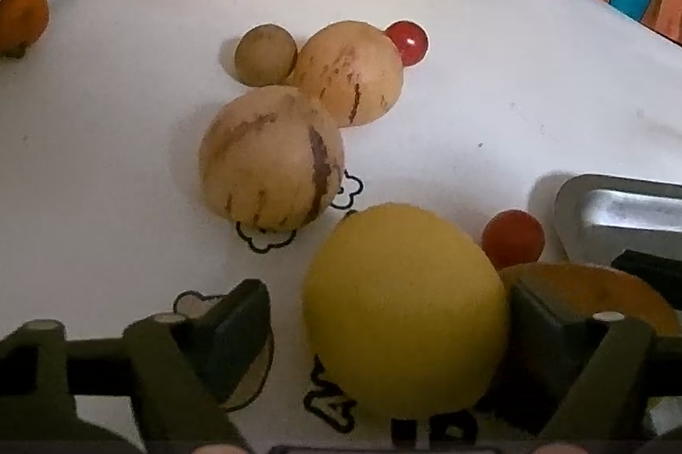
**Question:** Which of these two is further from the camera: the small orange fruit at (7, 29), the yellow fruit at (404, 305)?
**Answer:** the small orange fruit

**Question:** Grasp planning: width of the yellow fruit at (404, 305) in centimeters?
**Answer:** approx. 5.5 cm

